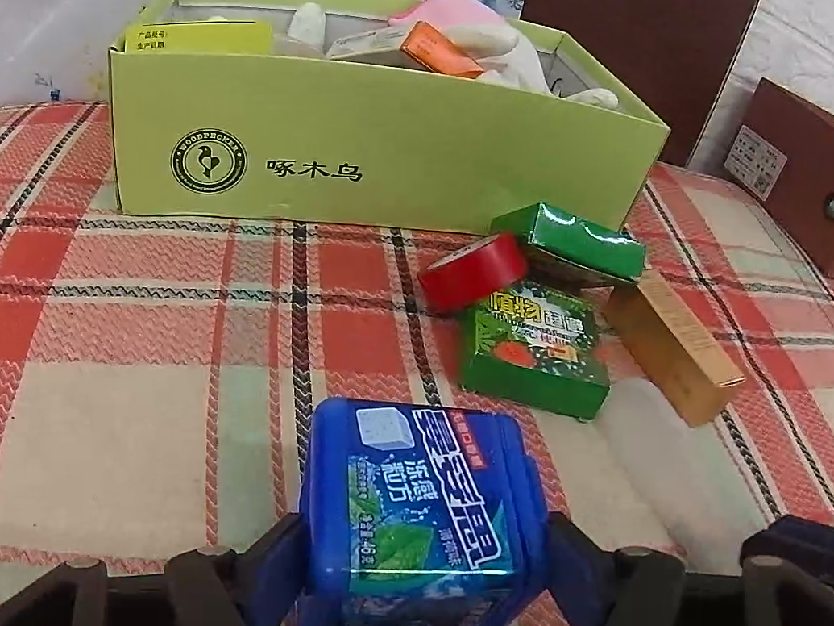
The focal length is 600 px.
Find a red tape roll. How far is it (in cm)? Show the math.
Pixel: (484, 267)
Opposite edges: (426, 295), (520, 250)
Apparent size = √((520 - 426)² + (295 - 250)²) = 104 px
Actual size ≈ 4.4 cm
Depth = focal length × actual size / apparent size = 600 × 4.4 / 104 = 25.4 cm
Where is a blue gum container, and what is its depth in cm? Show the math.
Pixel: (422, 507)
Opposite edges: (309, 523), (544, 528)
Apparent size = √((544 - 309)² + (528 - 523)²) = 235 px
Actual size ≈ 5.3 cm
Depth = focal length × actual size / apparent size = 600 × 5.3 / 235 = 13.5 cm
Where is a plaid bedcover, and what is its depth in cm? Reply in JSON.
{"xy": [28, 376], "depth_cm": 19.1}
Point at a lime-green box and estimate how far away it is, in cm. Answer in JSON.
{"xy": [242, 135], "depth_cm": 24.5}
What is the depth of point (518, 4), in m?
0.378
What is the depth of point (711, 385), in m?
0.243
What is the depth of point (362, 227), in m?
0.298
